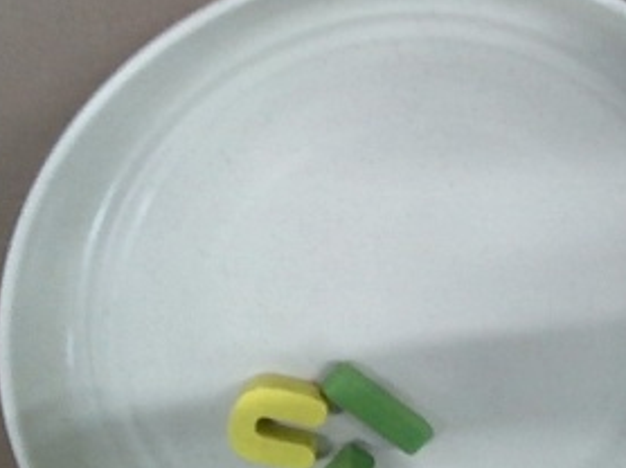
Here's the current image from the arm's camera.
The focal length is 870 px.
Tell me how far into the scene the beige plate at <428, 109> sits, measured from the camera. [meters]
0.213 m
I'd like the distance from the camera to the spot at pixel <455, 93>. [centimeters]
21.1 cm
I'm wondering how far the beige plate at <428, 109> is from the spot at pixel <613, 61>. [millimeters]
46 mm
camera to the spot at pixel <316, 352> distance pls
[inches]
9.3 in
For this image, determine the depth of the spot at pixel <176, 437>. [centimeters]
24.4 cm
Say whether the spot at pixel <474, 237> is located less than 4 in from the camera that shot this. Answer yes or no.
No
